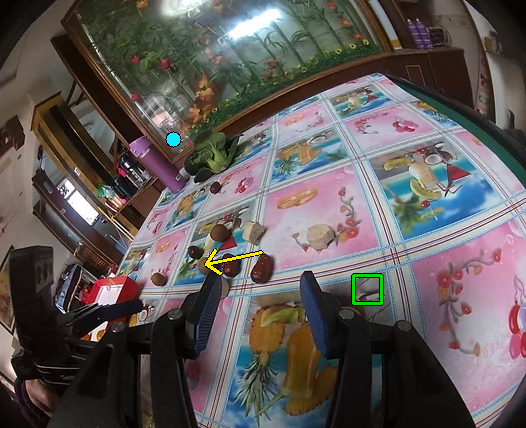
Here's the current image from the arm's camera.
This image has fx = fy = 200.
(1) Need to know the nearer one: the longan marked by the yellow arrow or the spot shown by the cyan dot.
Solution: Comparing the longan marked by the yellow arrow with the spot shown by the cyan dot, the nearer to the camera is the longan marked by the yellow arrow.
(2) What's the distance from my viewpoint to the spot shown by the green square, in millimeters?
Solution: The spot shown by the green square appears at a camera distance of 128 millimeters.
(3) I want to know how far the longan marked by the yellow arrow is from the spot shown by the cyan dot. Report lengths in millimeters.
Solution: The distance separating the longan marked by the yellow arrow and the spot shown by the cyan dot is roughly 1496 millimeters.
